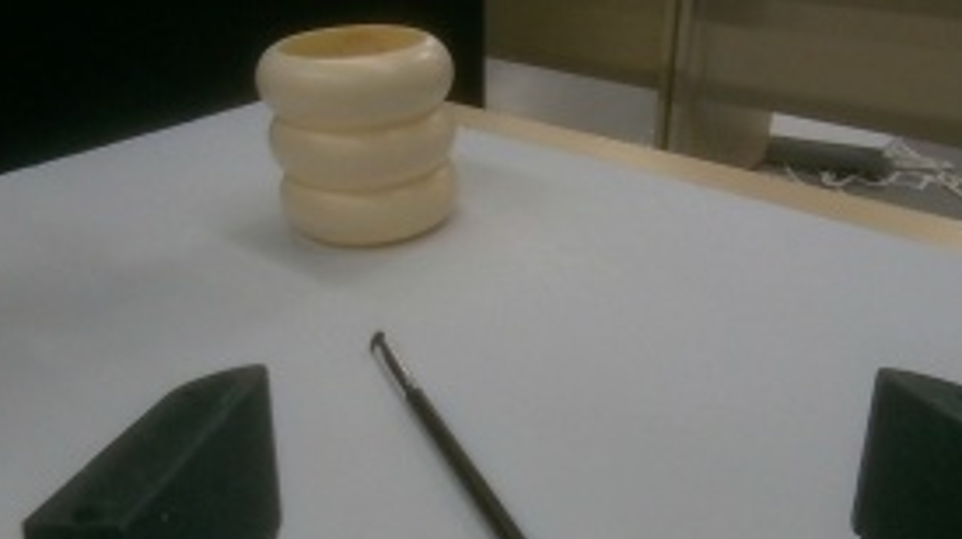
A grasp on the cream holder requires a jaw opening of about 97 mm.
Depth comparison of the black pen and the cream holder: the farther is the cream holder.
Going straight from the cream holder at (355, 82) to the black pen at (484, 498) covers 223 mm.
